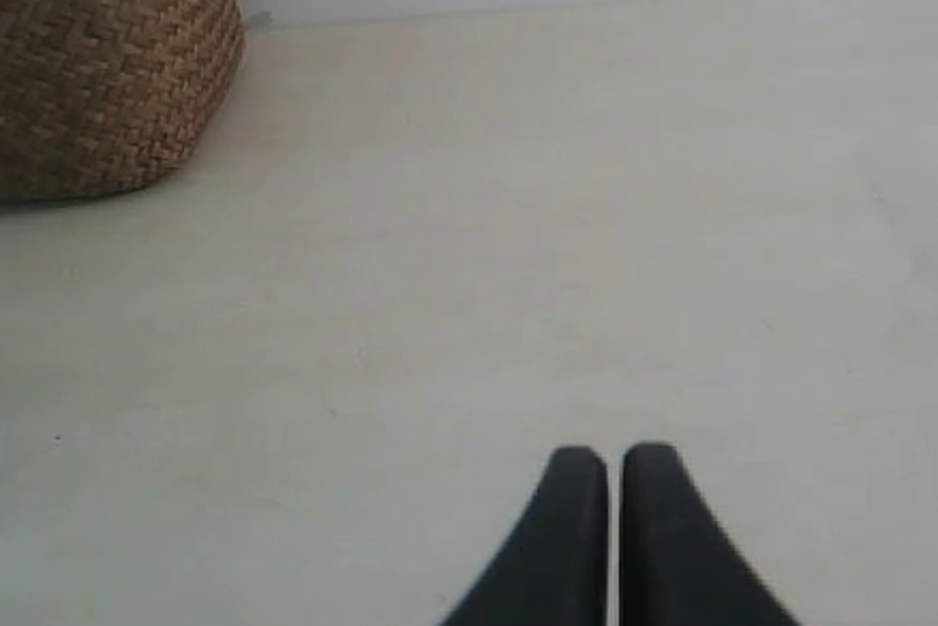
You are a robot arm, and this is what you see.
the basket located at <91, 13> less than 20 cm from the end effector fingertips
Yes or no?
no
